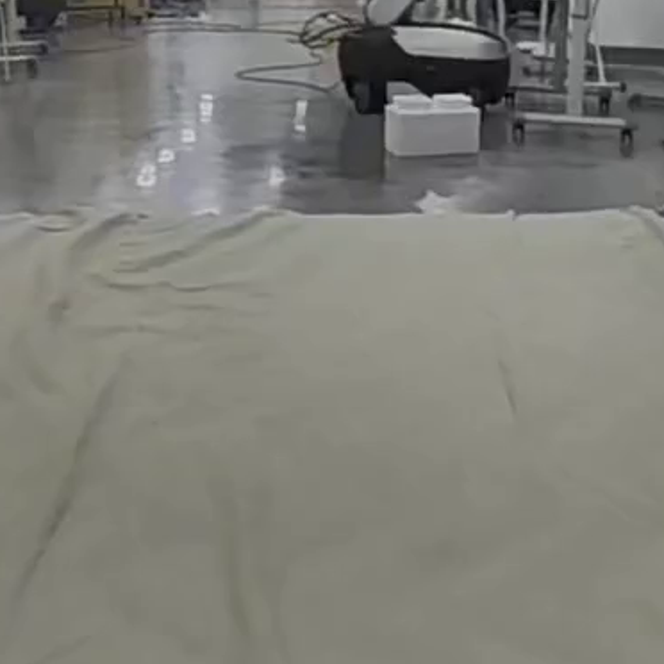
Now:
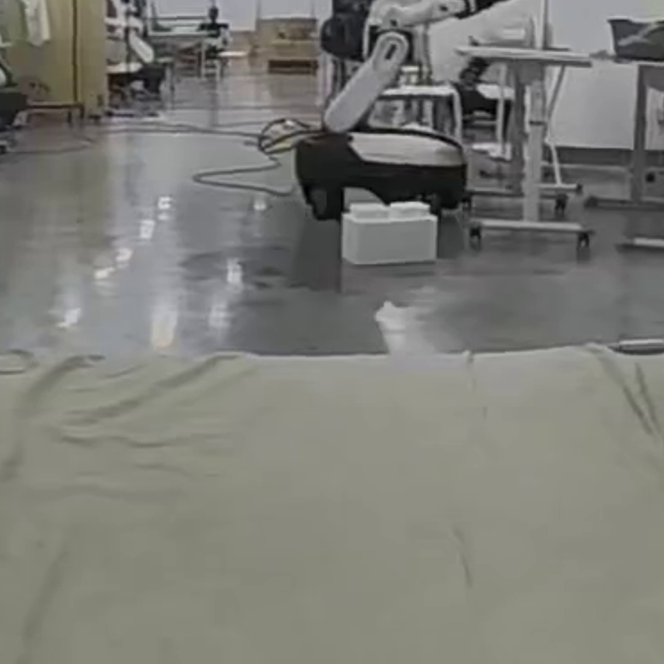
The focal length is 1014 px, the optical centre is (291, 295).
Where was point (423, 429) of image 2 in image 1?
[467, 277]
